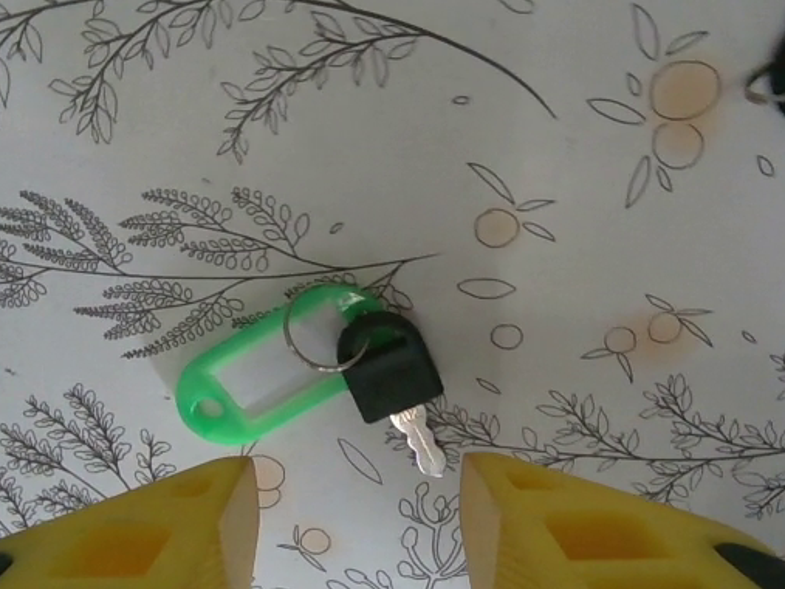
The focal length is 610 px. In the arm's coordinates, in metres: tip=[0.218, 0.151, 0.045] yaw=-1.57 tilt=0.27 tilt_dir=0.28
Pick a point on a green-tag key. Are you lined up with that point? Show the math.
Green-tag key: at (387, 375)
Spot straight below the gripper: (369, 403)
Error right in the image ≈ 0.004 m
Error up in the image ≈ 0.006 m
Image right, in the arm's axes = (cos(yaw), sin(yaw)) = (cos(-1.57), sin(-1.57)) = (0.001, -1.000)
Image up, in the arm's axes = (-sin(yaw), cos(yaw)) = (1.000, 0.001)
Move = error right * image right + error up * image up = 0.004 * (0.001, -1.000) + 0.006 * (1.000, 0.001) = (0.006, -0.004) m
Target = tip + move = (0.218, 0.151) + (0.006, -0.004) = (0.224, 0.147) m
Length of the move = sqrt(0.006^2 + (-0.004)^2) = 0.007 m
Lined up (within 0.02 m)? 0.007 < 0.02, so yes
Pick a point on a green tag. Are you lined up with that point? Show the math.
Green tag: at (248, 394)
Spot straight below the gripper: (369, 403)
Error right in the image ≈ -0.025 m
Error up in the image ≈ 0.000 m
Image right, in the arm's axes = (cos(yaw), sin(yaw)) = (cos(-1.57), sin(-1.57)) = (0.001, -1.000)
Image up, in the arm's axes = (-sin(yaw), cos(yaw)) = (1.000, 0.001)
Move = error right * image right + error up * image up = -0.025 * (0.001, -1.000) + 0.000 * (1.000, 0.001) = (0.000, 0.025) m
Target = tip + move = (0.218, 0.151) + (0.000, 0.025) = (0.218, 0.176) m
Length of the move = sqrt(0.000^2 + 0.025^2) = 0.025 m
Lined up (within 0.02 m)? 0.025 >= 0.02, so no
